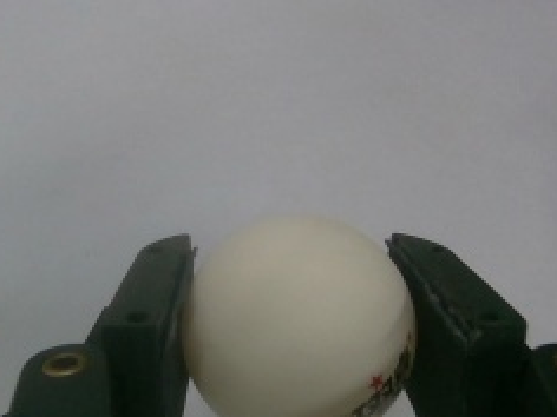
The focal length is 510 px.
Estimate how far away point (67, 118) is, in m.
0.206
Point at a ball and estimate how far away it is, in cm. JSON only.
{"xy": [298, 328], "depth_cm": 6.7}
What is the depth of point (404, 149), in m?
0.236
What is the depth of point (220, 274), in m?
0.074
